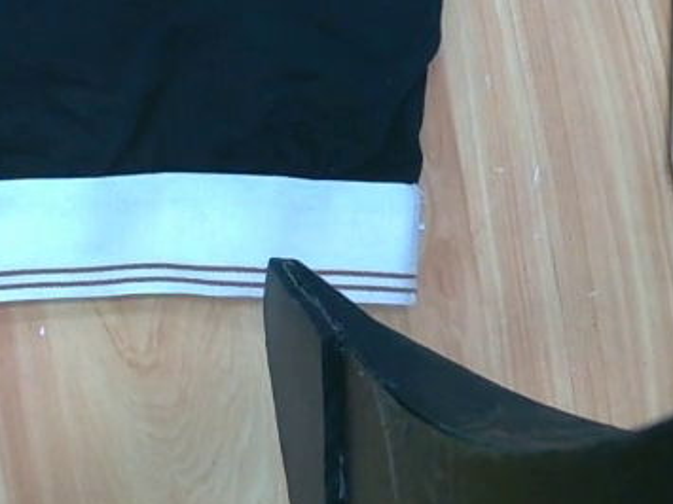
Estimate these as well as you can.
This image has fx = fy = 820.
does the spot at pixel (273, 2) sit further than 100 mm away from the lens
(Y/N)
Y.
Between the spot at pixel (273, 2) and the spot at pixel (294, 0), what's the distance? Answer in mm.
6 mm
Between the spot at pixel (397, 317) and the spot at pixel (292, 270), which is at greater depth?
It would be the spot at pixel (397, 317).
